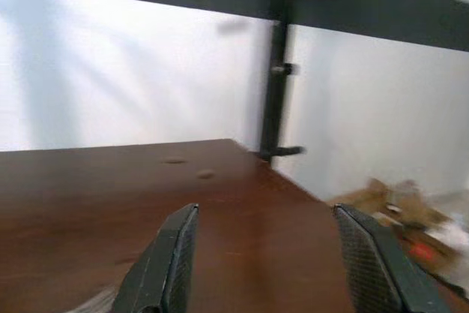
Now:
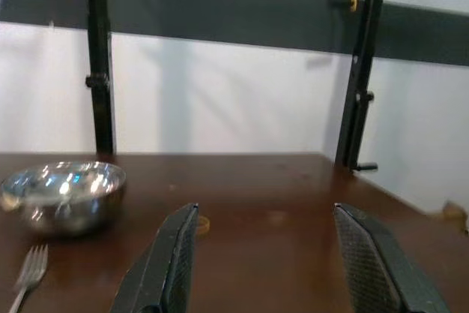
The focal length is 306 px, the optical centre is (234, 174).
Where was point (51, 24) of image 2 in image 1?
out of view
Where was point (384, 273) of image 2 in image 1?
on the gripper
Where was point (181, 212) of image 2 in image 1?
on the gripper
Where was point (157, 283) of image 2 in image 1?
on the gripper
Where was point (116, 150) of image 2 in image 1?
out of view
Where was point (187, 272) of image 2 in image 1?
on the gripper
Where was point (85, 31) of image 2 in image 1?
out of view
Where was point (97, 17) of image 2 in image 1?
out of view
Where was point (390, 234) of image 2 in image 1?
on the gripper
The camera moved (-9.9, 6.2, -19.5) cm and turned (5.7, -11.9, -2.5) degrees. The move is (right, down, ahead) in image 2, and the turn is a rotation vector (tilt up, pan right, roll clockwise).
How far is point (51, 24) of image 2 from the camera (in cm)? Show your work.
Match in image 1: out of view, so can't triangulate
Depth by eye: about 76.3 cm
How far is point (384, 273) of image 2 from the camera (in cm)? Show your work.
Match in image 1: it moves with the camera, so can't triangulate
Depth by eye: about 7.5 cm
